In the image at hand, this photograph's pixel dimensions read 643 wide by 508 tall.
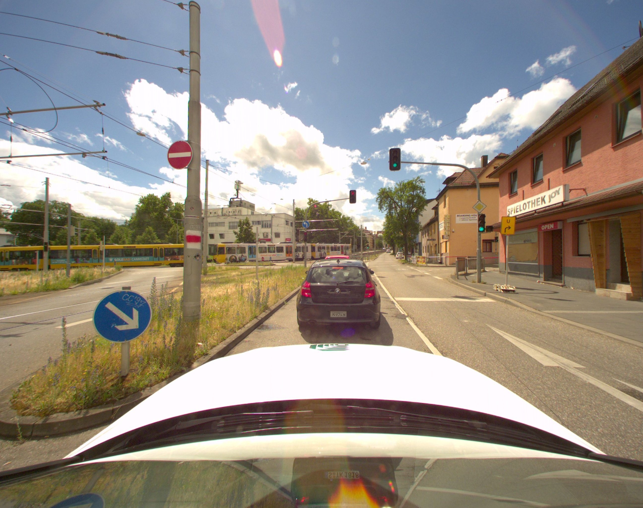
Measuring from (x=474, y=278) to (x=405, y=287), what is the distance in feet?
14.9

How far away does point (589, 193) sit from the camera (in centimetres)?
867

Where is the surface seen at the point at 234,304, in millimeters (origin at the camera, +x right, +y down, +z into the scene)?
(-2523, 1404, 6598)

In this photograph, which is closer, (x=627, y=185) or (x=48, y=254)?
(x=627, y=185)

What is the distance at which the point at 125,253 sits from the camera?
112 ft

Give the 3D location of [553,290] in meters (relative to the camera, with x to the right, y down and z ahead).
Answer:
(8.27, 1.36, 8.74)

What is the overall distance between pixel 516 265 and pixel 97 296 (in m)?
19.8

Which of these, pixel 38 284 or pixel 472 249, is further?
pixel 472 249

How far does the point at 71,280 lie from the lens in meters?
12.4

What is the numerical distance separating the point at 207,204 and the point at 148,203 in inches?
2335

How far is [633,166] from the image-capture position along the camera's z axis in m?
7.10

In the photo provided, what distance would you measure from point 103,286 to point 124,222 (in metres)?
73.6

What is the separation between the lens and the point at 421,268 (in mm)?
22524

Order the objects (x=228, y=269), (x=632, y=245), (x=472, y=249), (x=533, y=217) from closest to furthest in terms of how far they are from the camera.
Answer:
(x=632, y=245)
(x=533, y=217)
(x=228, y=269)
(x=472, y=249)

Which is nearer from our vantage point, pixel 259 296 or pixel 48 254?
pixel 259 296

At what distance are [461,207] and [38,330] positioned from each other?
30194 mm

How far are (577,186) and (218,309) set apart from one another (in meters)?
13.2

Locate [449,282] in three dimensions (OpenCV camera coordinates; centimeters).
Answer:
(623, 149, 1215)

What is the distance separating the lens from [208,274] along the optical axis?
18.6 meters

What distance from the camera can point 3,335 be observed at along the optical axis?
478cm

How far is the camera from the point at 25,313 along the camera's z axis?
6523mm

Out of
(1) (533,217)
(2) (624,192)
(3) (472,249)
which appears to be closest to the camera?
(2) (624,192)

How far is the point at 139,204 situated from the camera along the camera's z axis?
68841 mm
